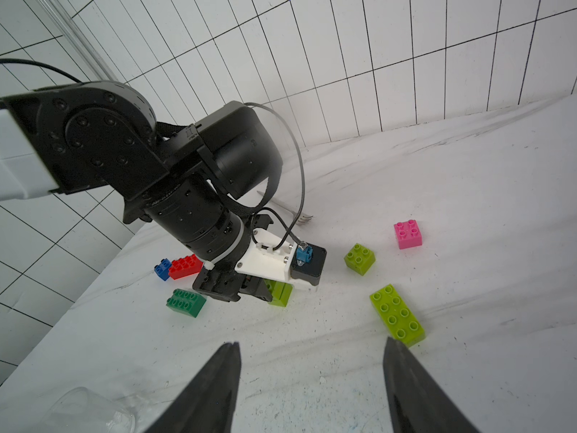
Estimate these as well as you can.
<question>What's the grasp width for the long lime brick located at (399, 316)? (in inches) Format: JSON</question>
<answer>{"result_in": 1.3}</answer>
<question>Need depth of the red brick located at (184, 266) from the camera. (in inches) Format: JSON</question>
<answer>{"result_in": 18.7}</answer>
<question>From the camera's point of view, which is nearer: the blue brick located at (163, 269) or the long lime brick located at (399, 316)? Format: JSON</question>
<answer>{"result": "long lime brick"}</answer>
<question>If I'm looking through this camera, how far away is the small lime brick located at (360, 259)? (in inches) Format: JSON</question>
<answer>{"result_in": 13.7}</answer>
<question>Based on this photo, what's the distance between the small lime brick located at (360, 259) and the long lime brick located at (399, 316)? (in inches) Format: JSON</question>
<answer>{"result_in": 3.6}</answer>
